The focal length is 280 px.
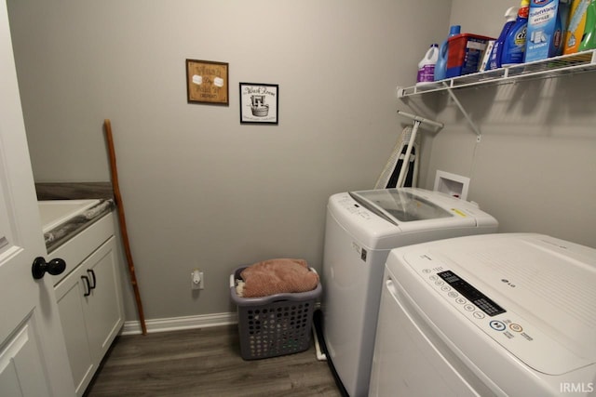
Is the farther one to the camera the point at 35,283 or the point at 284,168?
the point at 284,168

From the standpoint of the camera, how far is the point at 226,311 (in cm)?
191

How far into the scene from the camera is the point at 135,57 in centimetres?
144

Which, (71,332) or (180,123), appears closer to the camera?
(71,332)

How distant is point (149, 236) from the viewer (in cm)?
168

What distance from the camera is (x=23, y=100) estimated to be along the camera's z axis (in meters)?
1.39

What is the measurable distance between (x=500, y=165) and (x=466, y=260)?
827 millimetres

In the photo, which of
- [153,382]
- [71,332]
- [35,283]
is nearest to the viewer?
[35,283]

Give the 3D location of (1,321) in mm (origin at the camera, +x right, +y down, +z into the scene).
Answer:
(-719, 298, 668)

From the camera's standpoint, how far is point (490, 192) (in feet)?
4.78

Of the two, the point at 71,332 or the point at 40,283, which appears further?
the point at 71,332

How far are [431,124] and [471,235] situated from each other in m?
0.94

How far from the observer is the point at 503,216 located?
1.40 metres

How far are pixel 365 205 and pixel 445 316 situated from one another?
0.80 meters

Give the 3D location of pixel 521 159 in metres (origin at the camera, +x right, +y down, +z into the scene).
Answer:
(1.05, -0.18, 1.30)

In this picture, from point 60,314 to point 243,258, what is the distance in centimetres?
94

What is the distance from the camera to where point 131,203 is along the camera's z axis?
1.61m

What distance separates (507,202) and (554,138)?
1.14 ft

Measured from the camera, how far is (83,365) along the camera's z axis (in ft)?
4.24

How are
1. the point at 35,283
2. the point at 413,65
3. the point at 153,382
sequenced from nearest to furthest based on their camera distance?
1. the point at 35,283
2. the point at 153,382
3. the point at 413,65

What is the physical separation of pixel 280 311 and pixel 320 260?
0.51m

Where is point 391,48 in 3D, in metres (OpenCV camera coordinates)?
(0.58, -0.93, 1.70)

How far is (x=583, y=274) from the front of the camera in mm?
777
